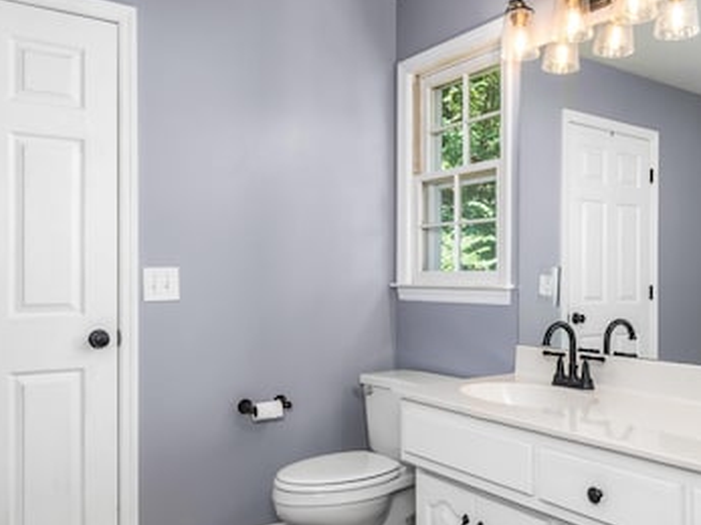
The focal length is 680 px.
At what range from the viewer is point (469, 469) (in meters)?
1.89

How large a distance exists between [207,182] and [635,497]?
1.98m

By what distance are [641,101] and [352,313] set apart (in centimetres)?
155

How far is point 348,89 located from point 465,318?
3.77 ft

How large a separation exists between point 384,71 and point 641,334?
1765mm

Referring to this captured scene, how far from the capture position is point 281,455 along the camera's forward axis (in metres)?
2.89

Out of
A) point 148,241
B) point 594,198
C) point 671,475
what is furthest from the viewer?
point 148,241

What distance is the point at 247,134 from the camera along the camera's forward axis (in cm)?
284

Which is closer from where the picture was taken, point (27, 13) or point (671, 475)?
point (671, 475)

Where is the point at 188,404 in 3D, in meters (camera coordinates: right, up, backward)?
(-0.62, -0.56, -2.71)

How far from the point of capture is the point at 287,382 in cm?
291

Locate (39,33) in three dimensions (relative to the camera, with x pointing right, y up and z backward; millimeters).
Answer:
(-1041, 775, -2509)

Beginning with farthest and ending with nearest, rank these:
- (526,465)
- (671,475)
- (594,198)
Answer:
(594,198)
(526,465)
(671,475)

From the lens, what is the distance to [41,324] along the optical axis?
2486 mm

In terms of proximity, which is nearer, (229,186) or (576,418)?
(576,418)

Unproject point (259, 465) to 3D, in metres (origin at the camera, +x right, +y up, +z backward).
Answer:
(-0.37, -0.84, -2.85)

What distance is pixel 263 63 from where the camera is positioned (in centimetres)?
289

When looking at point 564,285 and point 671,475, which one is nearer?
point 671,475

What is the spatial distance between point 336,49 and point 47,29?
111cm

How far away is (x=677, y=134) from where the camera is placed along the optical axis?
75.2 inches

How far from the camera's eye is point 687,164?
6.15 feet

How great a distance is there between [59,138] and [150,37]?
51 cm

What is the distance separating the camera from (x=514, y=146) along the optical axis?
98.8 inches
